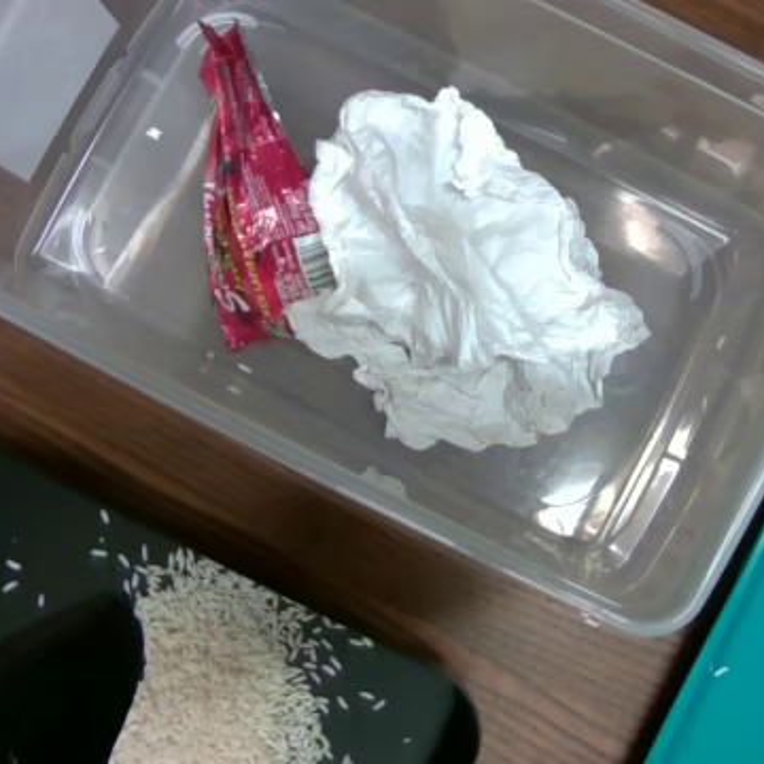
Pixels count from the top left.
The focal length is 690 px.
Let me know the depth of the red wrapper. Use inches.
About 11.7 in.

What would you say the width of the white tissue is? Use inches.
About 4.5 in.

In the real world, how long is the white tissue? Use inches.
About 6.4 in.

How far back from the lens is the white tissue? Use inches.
About 11.3 in.

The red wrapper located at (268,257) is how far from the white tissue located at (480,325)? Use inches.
About 3.8 in.

